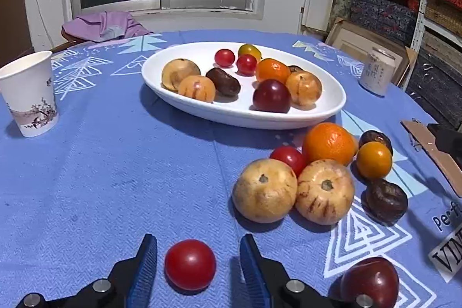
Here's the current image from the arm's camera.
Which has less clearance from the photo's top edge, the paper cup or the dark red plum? the paper cup
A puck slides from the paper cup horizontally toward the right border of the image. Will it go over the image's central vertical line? yes
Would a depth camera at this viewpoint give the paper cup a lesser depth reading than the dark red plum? no
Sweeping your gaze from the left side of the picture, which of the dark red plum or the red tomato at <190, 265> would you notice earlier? the red tomato
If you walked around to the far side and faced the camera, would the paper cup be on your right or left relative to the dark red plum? right
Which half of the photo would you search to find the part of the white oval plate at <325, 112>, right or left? right
